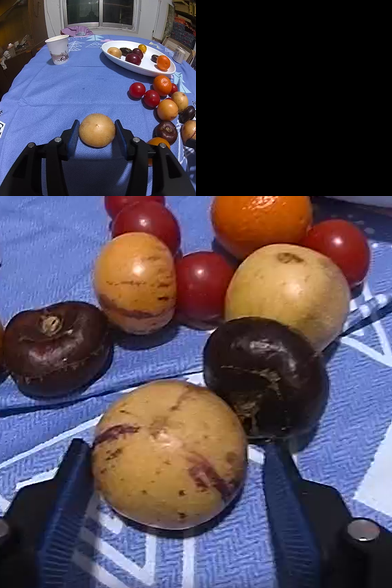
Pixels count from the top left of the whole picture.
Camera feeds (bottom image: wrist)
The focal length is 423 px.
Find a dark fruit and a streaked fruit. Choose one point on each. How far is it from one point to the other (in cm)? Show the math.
Dark fruit: at (266, 378), depth ≈ 11.4 cm
Streaked fruit: at (170, 454), depth ≈ 10.2 cm
Gap in the image plane ≈ 3.2 cm
Depth gap = 11.4 - 10.2 = 1.2 cm
Total distance = √(gap in the image plane² + depth gap²) = √(3.2² + 1.2²) = 3.4 cm
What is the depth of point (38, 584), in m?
0.064
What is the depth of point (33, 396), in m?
0.150
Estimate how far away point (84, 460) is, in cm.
11.2
